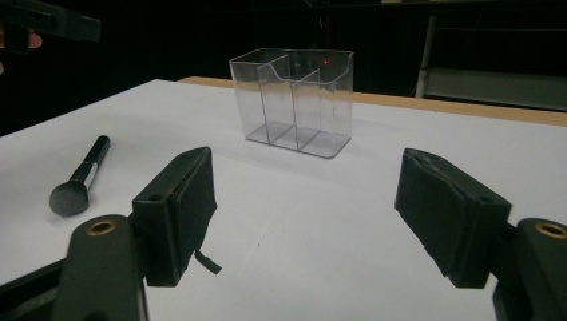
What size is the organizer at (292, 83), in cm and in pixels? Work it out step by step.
Real size ~ 13.1 cm
Edge pixels: (238, 103), (351, 103)
Apparent size = 351 - 238 = 113 px
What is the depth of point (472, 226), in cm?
6.7
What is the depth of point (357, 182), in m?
0.281
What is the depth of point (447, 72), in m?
1.511
